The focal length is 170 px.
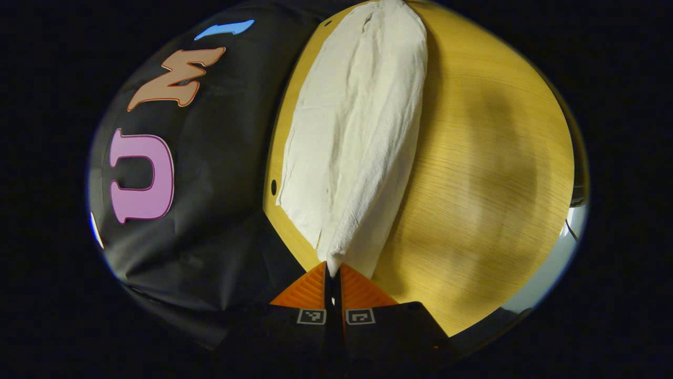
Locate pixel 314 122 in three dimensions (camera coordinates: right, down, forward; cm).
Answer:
(-4.8, -17.2, 33.6)

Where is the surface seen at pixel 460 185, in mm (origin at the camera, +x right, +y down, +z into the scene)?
(121, -8, 132)

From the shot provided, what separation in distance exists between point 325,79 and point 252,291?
893 millimetres

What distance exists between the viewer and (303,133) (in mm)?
374

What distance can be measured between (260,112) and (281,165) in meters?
0.239

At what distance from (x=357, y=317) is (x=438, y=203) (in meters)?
0.143

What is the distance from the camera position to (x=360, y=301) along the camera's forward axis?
0.258 ft

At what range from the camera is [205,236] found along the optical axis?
0.437 m

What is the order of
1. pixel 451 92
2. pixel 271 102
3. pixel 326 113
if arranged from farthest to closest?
pixel 271 102 → pixel 326 113 → pixel 451 92

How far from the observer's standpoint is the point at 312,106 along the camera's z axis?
0.348 m

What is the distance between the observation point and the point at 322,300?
80 millimetres

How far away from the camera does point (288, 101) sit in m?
0.481

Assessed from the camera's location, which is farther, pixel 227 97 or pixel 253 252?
pixel 253 252

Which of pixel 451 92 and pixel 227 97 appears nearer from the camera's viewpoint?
pixel 451 92

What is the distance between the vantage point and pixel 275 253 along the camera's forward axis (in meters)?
0.662

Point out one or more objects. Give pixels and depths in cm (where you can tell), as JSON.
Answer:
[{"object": "trousers", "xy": [357, 131], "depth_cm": 23.6}, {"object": "wooden bench", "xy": [483, 173]}]

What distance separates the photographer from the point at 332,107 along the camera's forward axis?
283 millimetres

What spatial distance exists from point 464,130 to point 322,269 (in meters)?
0.197
